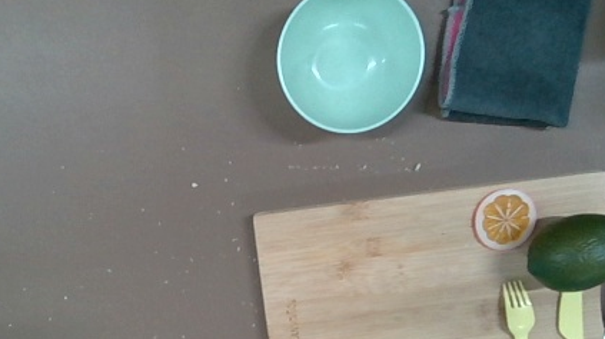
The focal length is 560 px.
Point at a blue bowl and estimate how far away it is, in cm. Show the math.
Pixel: (352, 40)
Edge pixels: (278, 56), (424, 56)
Apparent size = 424 − 278 = 146 px
Real size ≈ 11.8 cm
Distance from the camera = focal length × real size ÷ apparent size = 560 × 11.8 ÷ 146 = 45.3 cm
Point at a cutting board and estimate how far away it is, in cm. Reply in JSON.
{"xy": [386, 321], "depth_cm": 54.1}
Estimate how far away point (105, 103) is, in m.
0.517
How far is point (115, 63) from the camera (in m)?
0.509
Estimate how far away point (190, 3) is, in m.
0.494
